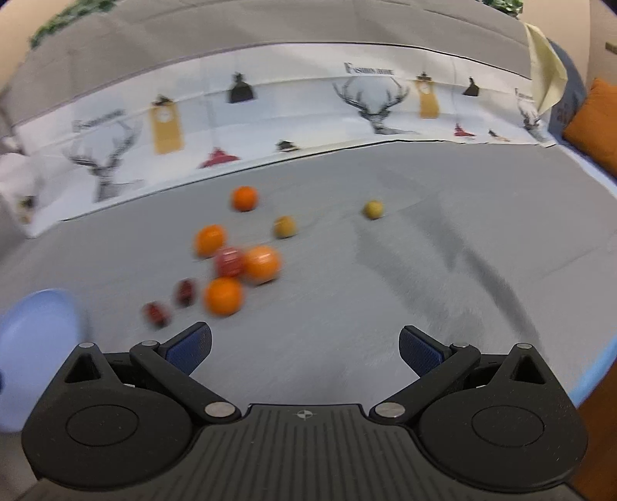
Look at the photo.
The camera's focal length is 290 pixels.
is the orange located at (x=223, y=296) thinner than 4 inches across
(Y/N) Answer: Y.
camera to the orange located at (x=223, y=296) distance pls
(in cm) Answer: About 26.5 centimetres.
